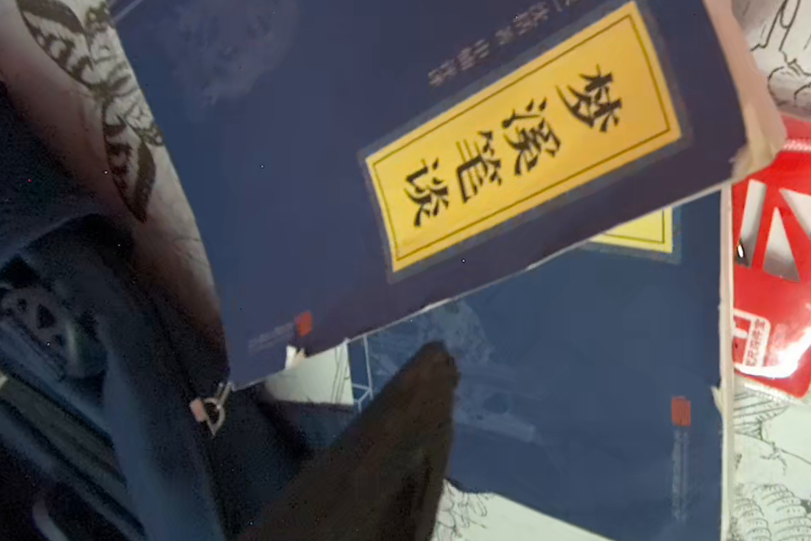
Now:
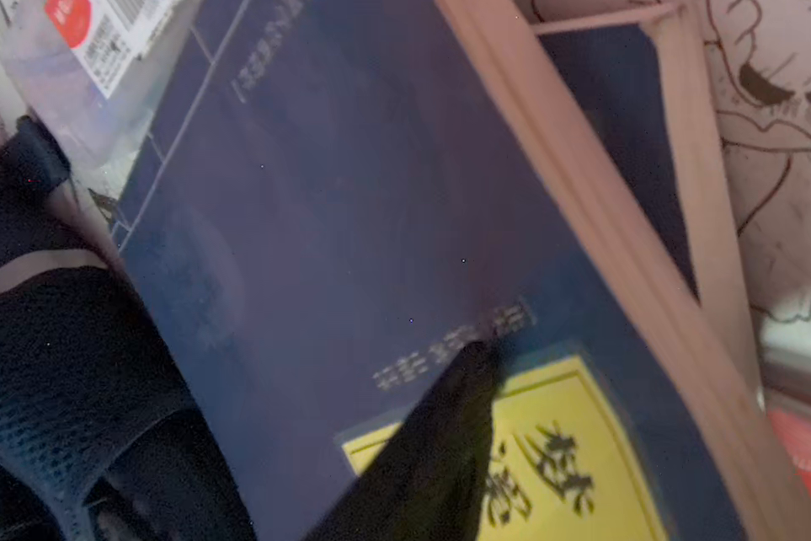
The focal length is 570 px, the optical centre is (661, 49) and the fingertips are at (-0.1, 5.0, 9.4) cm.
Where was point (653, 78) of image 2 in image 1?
out of view
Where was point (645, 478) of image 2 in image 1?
[667, 82]
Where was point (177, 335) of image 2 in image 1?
[173, 97]
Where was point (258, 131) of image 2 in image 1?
out of view
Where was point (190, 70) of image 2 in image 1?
out of view
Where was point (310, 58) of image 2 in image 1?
out of view
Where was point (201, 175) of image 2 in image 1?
out of view
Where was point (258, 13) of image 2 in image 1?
out of view
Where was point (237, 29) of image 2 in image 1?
out of view
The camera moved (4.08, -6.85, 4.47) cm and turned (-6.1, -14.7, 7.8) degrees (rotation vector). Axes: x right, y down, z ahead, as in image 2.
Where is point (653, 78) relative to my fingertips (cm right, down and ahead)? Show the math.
Match in image 1: out of view, so can't triangulate
Depth by eye ≈ 8.2 cm
Right of the camera = (x − centre x) × depth ÷ focal length = (653 − 661) × 8.2 ÷ 570 = -0.1 cm
Down from the camera = (y − centre y) × depth ÷ focal length = (78 − 49) × 8.2 ÷ 570 = 0.4 cm
Offset = (right, down, depth) − fingertips = (-0.1, 0.4, 8.2) − (-0.1, 5.0, 9.4) = (0.0, -4.6, -1.2) cm
Between the fingers? no
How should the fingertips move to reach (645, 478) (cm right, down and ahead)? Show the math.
Match in image 1: (667, 82)
Lens distortion: small
With the camera's turn undone = (667, 82) rotated by (6.1, 14.7, -7.8) degrees = (817, 10)
Shift in y = 10 − 478 = -468 px
Pixels from centre = 10 − 49 = -39 px
Depth = (focal length × move down − pixels from centre × move ahead) ÷ shift = (570 × (-6.85) − (-39) × 4.47) ÷ (-468) = (-3904.5 − (-174.33)) ÷ (-468) = -3730.17 ÷ (-468) = 8.0 cm
Right of the camera ≈ -0.2 cm
Down from the camera ≈ 5.6 cm
Offset = (right, down, depth) − fingertips = (-0.2, 5.6, 8.0) − (-0.1, 5.0, 9.4) = (-0.1, 0.6, -1.4) cm
Between the fingers? yes
